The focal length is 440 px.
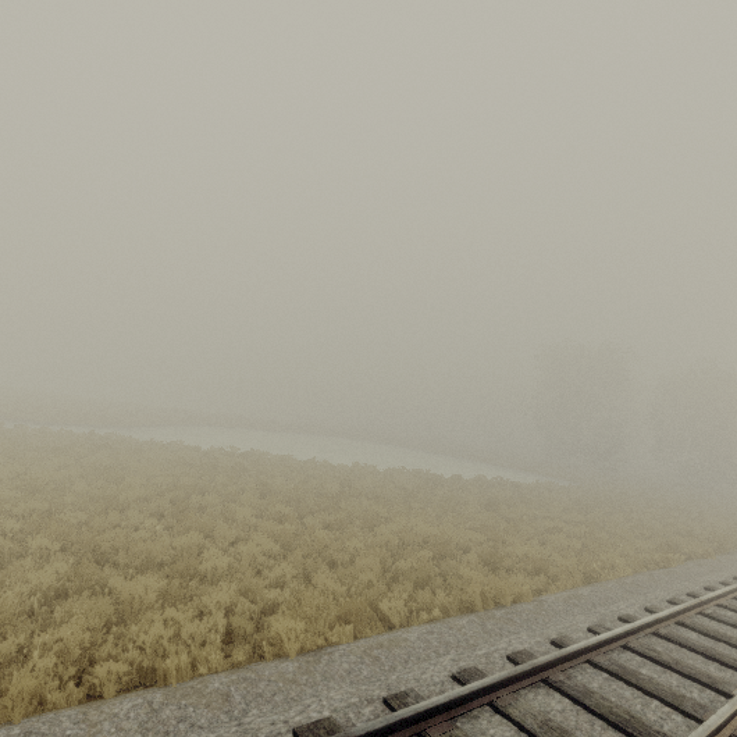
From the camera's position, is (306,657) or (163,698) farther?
(306,657)

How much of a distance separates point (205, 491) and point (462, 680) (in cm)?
1178

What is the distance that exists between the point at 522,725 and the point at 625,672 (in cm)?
235

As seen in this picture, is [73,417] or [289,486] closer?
[289,486]

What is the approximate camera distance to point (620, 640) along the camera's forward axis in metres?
6.89

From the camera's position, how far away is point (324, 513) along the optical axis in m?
13.2

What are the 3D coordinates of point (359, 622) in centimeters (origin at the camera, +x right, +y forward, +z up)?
(-15, 694, -403)

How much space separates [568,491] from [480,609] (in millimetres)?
22090

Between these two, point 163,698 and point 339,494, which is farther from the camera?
point 339,494

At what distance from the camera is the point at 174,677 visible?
473 centimetres

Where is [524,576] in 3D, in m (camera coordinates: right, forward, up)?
(3.80, 10.92, -5.13)

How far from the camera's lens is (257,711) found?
176 inches

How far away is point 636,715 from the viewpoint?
507cm

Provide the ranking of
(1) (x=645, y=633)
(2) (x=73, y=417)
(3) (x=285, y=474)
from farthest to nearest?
1. (2) (x=73, y=417)
2. (3) (x=285, y=474)
3. (1) (x=645, y=633)

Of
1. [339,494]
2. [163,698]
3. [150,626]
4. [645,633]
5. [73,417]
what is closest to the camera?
[163,698]

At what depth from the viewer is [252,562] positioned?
8.52 m

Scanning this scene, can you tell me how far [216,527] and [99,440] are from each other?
1457 cm

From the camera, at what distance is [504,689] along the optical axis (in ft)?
16.8
